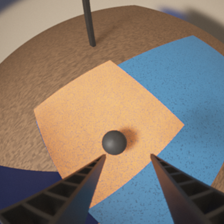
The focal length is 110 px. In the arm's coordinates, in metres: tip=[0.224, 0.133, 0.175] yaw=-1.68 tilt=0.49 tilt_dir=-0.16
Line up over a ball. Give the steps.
Ball: at (114, 142)
Where the gripper would land: (126, 161)
Gap right in the picture: about -0.024 m
Gap up in the picture: about 0.036 m
Picture right, in the arm's axes = (cos(yaw), sin(yaw)) = (cos(-1.68), sin(-1.68)) = (-0.109, -0.994)
Picture up, in the arm's axes = (-sin(yaw), cos(yaw)) = (0.994, -0.109)
Move = gap right * picture right + gap up * picture up = -0.024 * (-0.109, -0.994) + 0.036 * (0.994, -0.109) = (0.038, 0.020) m
Goal = tip + move = (0.224, 0.133) + (0.038, 0.020) = (0.262, 0.153) m
Distance to move = sqrt(0.038^2 + 0.020^2) = 0.043 m
Lined up to begin with (within 0.02 m)? 0.043 >= 0.02, so no
